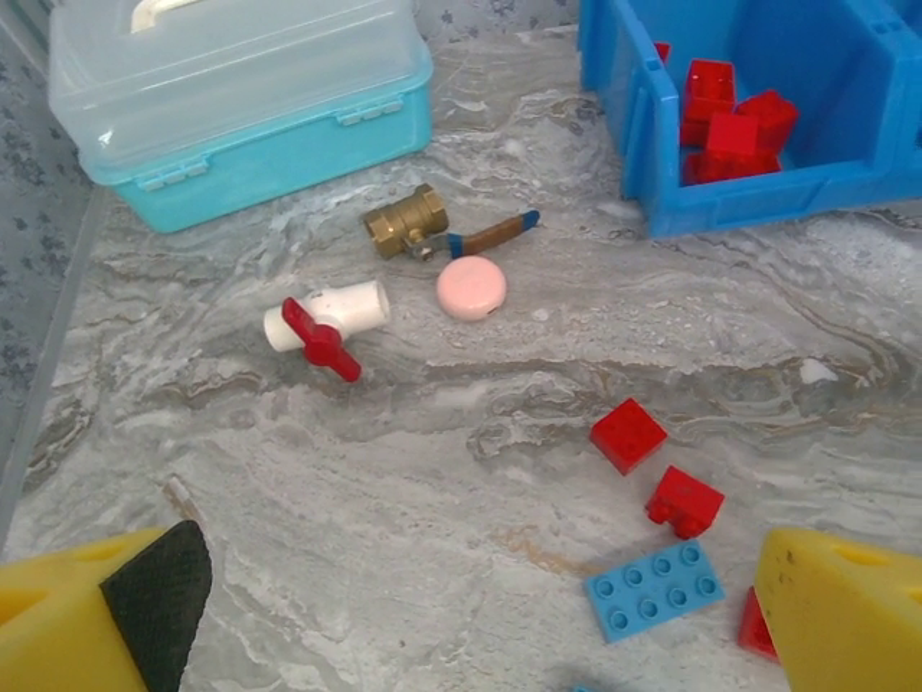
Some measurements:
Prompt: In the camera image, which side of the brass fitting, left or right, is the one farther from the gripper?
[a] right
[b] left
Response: b

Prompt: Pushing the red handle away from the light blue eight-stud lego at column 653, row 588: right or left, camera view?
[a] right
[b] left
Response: b

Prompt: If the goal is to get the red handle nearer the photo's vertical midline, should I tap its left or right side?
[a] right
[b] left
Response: b

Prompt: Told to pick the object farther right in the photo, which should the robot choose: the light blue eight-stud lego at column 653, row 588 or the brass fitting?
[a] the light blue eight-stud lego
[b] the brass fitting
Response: a

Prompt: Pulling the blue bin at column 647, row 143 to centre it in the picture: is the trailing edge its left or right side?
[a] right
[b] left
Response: a

